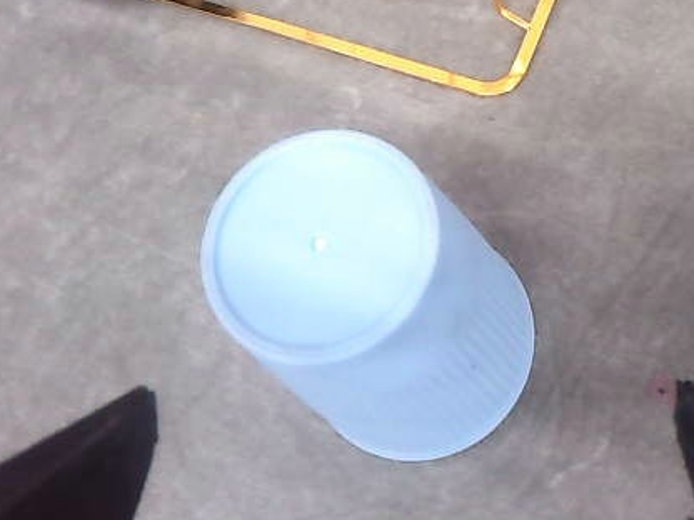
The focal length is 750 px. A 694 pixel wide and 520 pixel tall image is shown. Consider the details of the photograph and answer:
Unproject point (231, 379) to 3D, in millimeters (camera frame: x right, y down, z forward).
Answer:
(-42, 44, 286)

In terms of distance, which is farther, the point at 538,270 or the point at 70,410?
the point at 70,410

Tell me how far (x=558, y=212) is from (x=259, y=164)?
13.1 cm

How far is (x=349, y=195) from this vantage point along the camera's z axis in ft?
0.568

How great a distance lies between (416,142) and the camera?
0.962 feet

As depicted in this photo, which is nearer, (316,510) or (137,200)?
(316,510)

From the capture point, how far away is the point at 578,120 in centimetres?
27.6

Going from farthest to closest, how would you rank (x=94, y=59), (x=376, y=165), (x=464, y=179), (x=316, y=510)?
1. (x=94, y=59)
2. (x=464, y=179)
3. (x=316, y=510)
4. (x=376, y=165)

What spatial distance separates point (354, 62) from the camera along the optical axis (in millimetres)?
312

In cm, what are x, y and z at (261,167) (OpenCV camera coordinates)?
(-2.0, -2.2, 18.1)

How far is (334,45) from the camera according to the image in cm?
31.7

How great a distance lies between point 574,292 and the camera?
25.8 cm

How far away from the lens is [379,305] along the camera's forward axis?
16.4cm

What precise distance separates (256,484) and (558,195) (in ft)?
0.488

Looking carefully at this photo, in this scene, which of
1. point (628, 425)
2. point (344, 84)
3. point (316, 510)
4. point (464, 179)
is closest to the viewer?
point (628, 425)

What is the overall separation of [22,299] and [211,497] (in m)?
0.118

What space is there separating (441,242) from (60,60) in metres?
0.259

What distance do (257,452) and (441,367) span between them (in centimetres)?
11.0

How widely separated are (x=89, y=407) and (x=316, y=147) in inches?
6.73

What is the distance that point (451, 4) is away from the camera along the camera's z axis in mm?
308

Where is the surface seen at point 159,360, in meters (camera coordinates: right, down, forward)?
(-0.071, 0.038, 0.296)

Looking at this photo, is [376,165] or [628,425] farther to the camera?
[628,425]

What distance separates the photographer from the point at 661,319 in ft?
0.811
